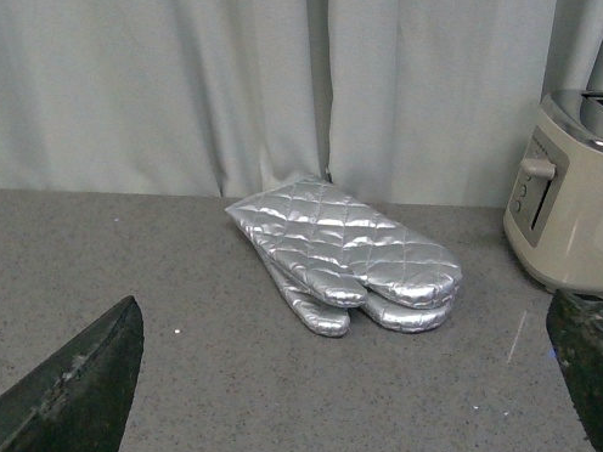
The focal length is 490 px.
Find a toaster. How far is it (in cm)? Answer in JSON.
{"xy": [592, 222], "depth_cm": 47.0}
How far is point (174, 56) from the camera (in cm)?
58.7
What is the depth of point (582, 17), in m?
0.542
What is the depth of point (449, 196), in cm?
68.4
